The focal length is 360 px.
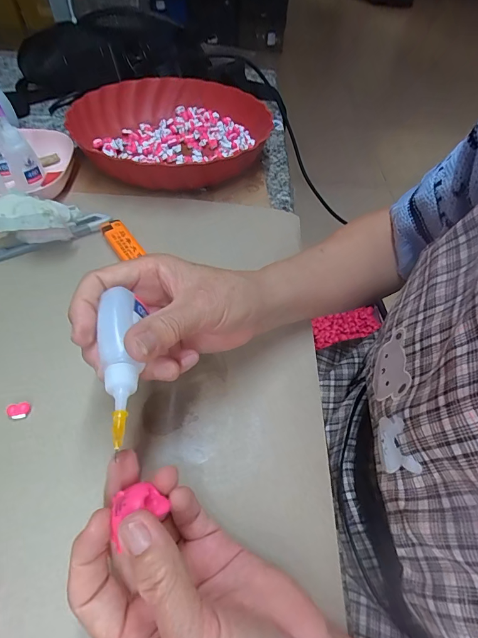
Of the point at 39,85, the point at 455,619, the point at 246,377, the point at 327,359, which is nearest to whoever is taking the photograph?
the point at 455,619

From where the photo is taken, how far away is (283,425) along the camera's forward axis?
10.40 inches

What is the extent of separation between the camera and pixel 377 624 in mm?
235

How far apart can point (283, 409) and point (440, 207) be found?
0.201 meters

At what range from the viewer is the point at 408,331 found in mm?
232

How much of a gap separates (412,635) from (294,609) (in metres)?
0.121

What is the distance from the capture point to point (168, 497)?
18.1 centimetres

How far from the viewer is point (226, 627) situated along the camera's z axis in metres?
0.146

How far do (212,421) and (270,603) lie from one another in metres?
0.116

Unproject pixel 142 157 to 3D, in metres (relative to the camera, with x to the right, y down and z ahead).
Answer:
(-0.120, -0.200, 0.447)

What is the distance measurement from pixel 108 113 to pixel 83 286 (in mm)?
421

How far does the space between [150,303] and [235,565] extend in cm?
16.0

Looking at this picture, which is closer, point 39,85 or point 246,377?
point 246,377

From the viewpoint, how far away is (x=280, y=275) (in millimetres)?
272

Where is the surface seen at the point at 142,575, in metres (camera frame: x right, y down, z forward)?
(-0.040, 0.107, 0.149)

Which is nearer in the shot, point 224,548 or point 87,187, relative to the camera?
point 224,548

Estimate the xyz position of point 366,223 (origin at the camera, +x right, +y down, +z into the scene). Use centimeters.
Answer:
(12.5, -9.4, 35.2)

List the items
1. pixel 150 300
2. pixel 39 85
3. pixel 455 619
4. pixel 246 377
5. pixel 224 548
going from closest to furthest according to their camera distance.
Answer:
1. pixel 455 619
2. pixel 224 548
3. pixel 150 300
4. pixel 246 377
5. pixel 39 85

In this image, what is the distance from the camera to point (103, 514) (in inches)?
6.57

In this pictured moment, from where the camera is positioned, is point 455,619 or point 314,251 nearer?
point 455,619

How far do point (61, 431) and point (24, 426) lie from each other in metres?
0.027

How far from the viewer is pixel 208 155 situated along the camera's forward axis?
0.470m

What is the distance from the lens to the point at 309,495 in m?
0.240
